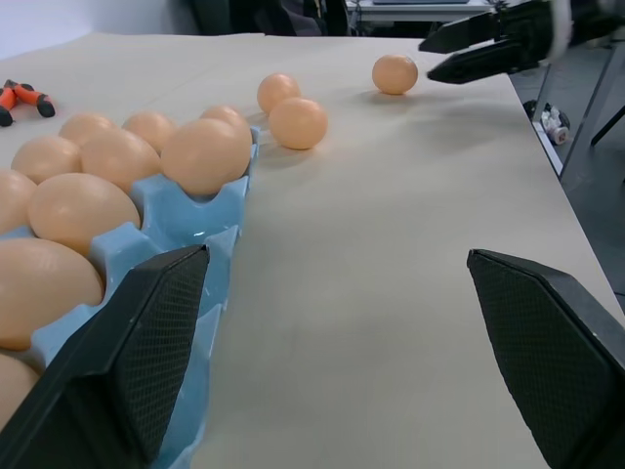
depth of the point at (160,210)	21 centimetres
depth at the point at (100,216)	18 centimetres
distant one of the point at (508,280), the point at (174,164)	The point at (174,164)
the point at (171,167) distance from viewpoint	22 centimetres
